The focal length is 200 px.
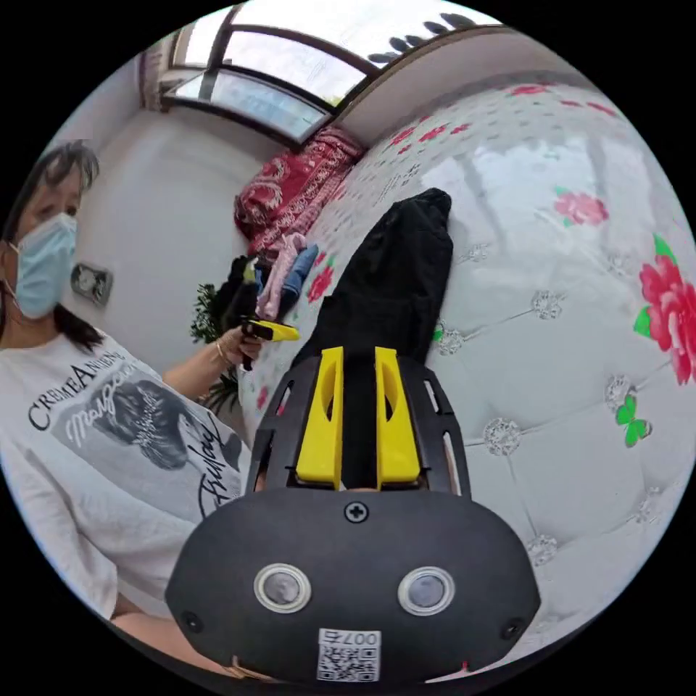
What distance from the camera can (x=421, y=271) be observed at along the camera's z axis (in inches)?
10.30

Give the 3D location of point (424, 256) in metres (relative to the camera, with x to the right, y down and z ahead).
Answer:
(0.114, -0.141, 0.260)

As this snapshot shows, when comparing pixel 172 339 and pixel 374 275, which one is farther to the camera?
pixel 172 339

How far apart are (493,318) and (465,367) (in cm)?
6.4

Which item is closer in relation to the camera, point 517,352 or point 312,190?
point 517,352

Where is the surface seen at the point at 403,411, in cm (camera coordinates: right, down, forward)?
(2.4, 2.3, 7.9)

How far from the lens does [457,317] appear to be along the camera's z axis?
9.03 inches

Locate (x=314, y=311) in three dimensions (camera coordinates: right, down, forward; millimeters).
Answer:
(-84, -123, 564)

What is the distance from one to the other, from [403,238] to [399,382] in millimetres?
274

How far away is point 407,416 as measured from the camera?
0.077 meters

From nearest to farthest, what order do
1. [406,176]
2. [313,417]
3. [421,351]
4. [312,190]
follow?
[313,417] → [421,351] → [406,176] → [312,190]

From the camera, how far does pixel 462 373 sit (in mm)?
202

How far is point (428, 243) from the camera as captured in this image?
258 mm

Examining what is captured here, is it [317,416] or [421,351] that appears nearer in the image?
[317,416]

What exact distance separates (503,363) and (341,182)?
1.598 metres

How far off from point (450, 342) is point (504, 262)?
0.128 metres

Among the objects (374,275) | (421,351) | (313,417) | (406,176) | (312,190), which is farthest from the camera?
(312,190)

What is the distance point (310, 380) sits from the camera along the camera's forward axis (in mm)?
95

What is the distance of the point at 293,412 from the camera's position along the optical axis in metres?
0.080

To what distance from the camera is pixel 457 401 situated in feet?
0.642

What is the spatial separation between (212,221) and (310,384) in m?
1.904

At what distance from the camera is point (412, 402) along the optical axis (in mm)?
82

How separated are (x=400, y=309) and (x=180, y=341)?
180.4cm
